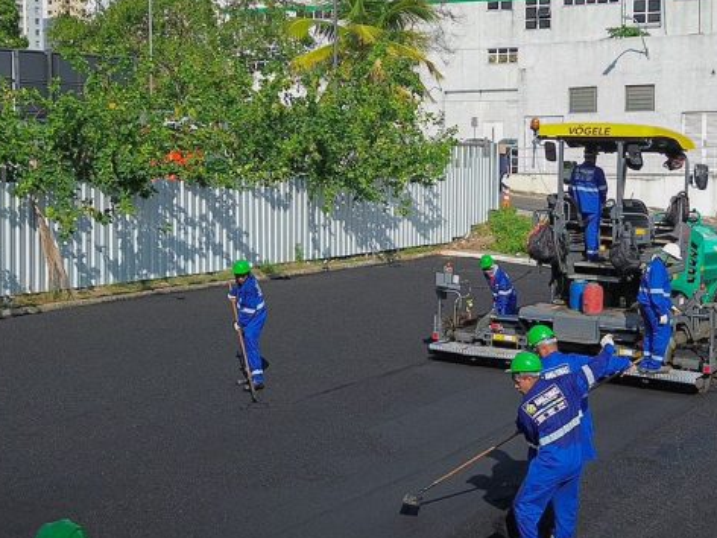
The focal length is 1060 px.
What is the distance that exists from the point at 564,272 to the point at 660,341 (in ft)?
6.26

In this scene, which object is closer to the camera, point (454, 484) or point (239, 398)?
point (454, 484)

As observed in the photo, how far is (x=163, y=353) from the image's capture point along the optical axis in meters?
13.6

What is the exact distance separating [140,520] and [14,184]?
10.4 metres

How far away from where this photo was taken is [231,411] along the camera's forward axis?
10693 millimetres

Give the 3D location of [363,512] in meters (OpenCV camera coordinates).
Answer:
(0.05, 1.73, 7.70)

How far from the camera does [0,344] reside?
1402cm

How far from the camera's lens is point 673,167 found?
1234cm

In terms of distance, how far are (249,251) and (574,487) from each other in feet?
50.0

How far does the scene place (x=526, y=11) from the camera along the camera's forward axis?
46387 millimetres

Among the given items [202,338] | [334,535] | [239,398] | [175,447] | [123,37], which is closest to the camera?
[334,535]

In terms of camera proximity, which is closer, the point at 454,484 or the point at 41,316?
the point at 454,484

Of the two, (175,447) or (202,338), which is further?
(202,338)

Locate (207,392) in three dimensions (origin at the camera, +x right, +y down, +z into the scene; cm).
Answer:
(-156, 129, 1146)

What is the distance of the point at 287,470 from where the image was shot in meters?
8.70

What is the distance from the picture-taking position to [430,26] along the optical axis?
1835 inches

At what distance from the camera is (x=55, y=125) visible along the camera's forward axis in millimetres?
16720

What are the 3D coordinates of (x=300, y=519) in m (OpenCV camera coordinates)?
(-0.39, 1.73, 7.56)

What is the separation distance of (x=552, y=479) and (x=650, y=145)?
712cm

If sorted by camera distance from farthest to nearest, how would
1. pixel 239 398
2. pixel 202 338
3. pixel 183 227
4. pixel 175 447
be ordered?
pixel 183 227 > pixel 202 338 > pixel 239 398 > pixel 175 447

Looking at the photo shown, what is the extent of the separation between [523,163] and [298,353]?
2725 centimetres

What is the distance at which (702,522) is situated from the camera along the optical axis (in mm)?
7324

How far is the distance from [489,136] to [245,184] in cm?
2558
